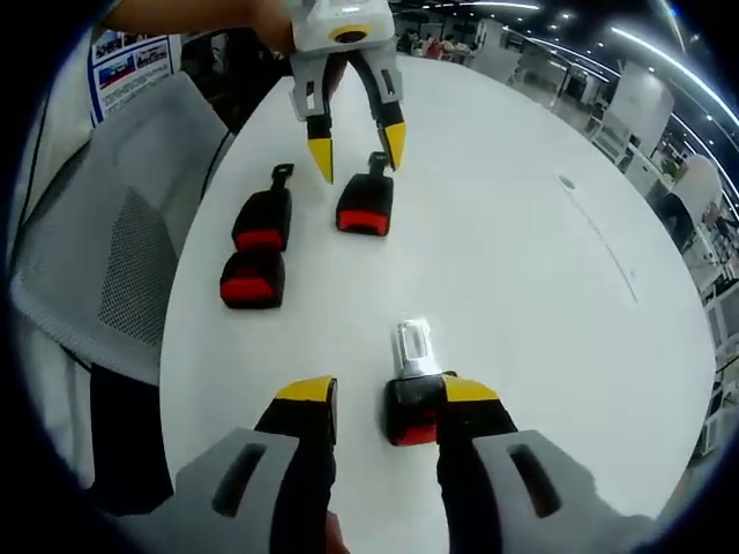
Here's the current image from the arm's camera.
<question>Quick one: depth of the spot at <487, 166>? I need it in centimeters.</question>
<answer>34.5 centimeters</answer>
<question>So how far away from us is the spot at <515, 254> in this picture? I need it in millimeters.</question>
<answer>248 millimeters</answer>
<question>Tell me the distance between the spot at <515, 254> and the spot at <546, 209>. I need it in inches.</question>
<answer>6.0 inches</answer>
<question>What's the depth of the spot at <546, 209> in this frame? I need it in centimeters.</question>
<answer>31.2 centimeters</answer>
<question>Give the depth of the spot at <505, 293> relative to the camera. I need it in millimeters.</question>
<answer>217 millimeters</answer>
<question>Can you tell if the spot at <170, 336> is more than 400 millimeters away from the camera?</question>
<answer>no</answer>
